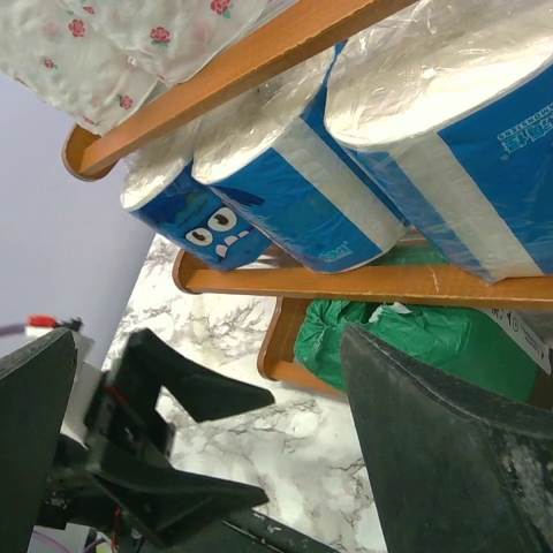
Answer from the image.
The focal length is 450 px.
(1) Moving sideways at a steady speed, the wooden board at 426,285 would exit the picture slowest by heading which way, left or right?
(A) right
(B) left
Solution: B
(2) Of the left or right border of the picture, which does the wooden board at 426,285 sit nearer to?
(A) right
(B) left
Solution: A
